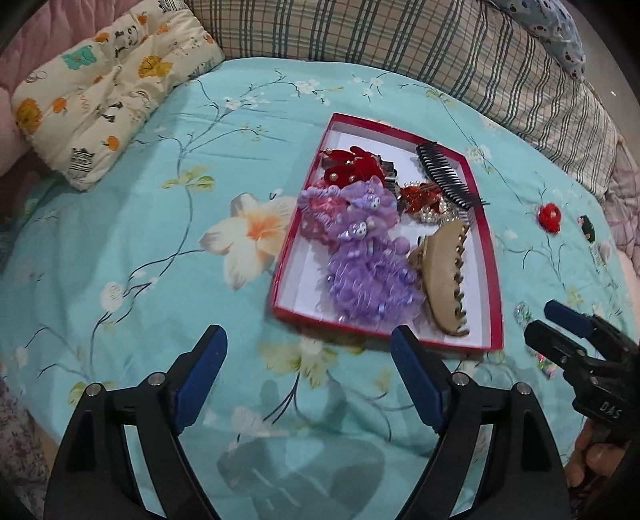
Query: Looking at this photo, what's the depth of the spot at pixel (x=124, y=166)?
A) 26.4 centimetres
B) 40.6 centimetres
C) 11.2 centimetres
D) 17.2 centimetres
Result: A
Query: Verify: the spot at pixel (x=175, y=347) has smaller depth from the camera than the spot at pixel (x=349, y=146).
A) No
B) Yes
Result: B
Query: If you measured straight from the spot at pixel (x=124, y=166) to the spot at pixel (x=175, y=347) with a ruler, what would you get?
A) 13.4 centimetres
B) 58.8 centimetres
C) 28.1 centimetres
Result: C
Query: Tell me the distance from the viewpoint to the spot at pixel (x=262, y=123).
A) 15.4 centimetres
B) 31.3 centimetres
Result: B
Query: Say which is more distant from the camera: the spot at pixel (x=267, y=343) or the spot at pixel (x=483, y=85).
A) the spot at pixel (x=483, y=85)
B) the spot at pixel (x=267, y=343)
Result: A
